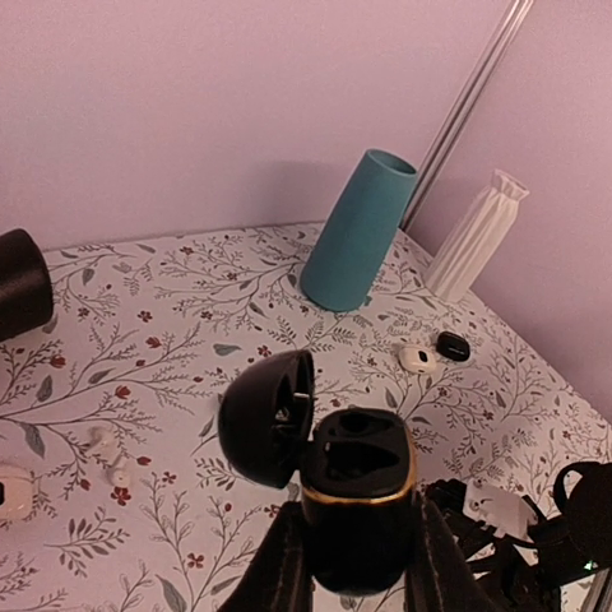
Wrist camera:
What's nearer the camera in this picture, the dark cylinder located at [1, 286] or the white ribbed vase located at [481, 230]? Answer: the dark cylinder
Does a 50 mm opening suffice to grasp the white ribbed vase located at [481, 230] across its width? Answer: nope
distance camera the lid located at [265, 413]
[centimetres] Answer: ~7 cm
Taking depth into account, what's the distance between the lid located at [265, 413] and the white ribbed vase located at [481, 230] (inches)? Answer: ~26 in
